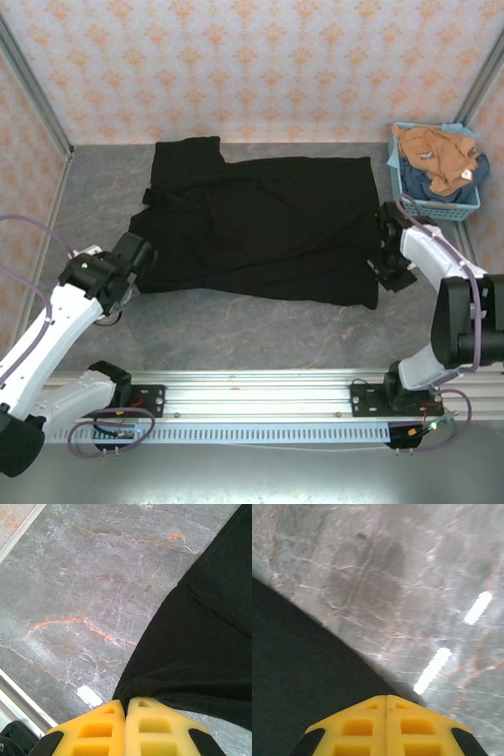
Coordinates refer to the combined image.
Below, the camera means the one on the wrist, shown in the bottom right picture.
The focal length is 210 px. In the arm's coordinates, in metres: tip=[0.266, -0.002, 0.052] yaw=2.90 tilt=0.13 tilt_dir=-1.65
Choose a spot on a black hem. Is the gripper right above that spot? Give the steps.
Black hem: pixel (264, 656)
Where the gripper would land: (388, 660)
Gap right in the picture ≈ -0.079 m
Gap up in the picture ≈ 0.006 m
Picture right, in the arm's axes = (cos(yaw), sin(yaw)) = (cos(2.90), sin(2.90)) = (-0.971, 0.239)
Picture up, in the arm's axes = (-sin(yaw), cos(yaw)) = (-0.239, -0.971)
Move = gap right · picture right + gap up · picture up = -0.079 · (-0.971, 0.239) + 0.006 · (-0.239, -0.971) = (0.075, -0.025) m
Goal = tip + move = (0.266, -0.002) + (0.075, -0.025) = (0.341, -0.027) m
Distance to move = √(0.075² + (-0.025)²) = 0.079 m
Lined up (within 0.02 m)? 0.079 ≥ 0.02, so no
